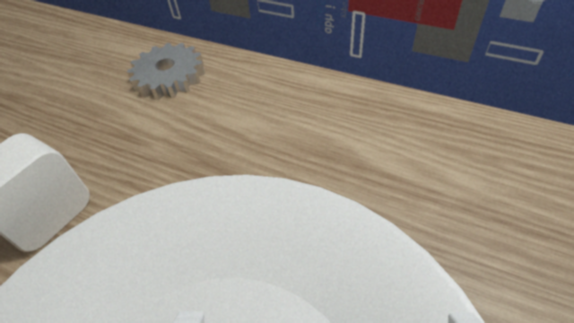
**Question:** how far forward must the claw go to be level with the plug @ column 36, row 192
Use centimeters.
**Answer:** about 6.2 cm

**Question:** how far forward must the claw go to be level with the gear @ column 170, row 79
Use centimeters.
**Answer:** about 14.6 cm

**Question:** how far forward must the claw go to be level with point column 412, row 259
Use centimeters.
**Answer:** about 3.8 cm

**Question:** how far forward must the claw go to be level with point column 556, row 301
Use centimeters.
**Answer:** about 4.2 cm

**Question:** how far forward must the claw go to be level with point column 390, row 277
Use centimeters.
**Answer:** about 3.8 cm

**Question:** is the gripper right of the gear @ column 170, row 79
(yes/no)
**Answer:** yes

